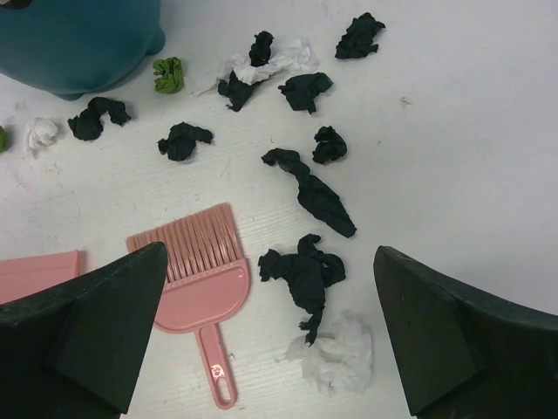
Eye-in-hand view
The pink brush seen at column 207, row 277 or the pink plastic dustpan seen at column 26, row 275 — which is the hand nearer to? the pink brush
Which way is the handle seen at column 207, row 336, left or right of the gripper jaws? left
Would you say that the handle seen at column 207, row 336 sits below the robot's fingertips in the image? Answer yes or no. yes
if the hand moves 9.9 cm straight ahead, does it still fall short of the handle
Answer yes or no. no
